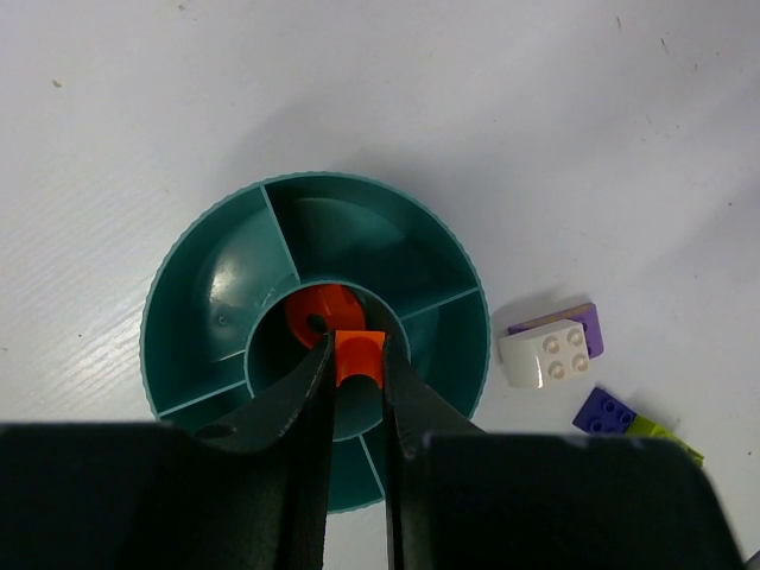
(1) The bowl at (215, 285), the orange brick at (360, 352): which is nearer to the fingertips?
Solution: The orange brick
